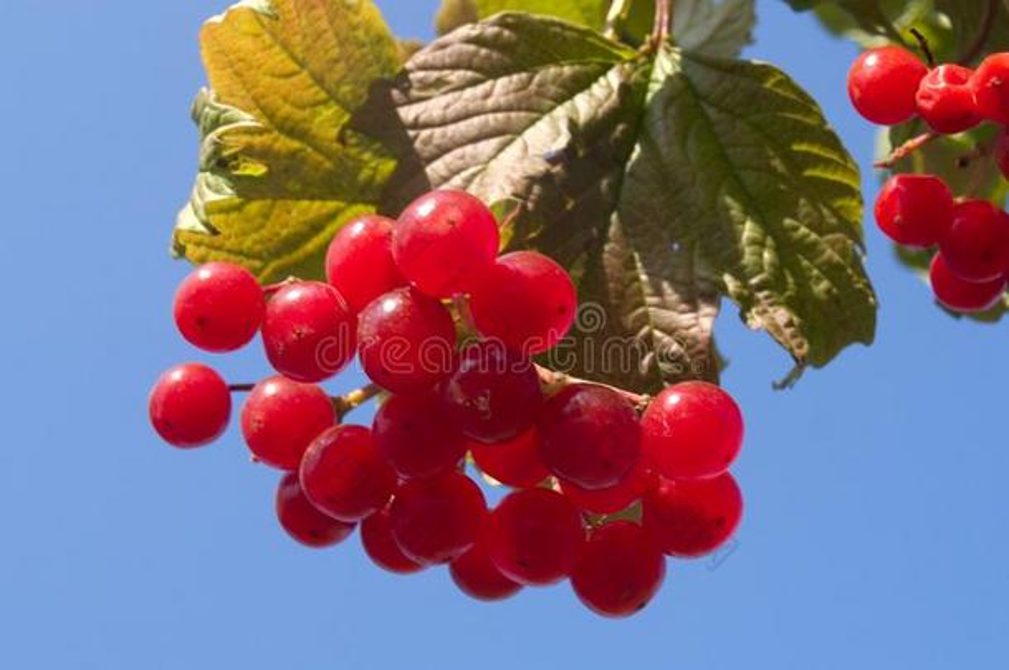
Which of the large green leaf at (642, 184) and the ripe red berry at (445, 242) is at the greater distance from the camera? the large green leaf
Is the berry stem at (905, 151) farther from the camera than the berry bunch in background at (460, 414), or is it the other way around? the berry stem
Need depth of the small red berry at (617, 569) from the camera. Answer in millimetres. 167 millimetres
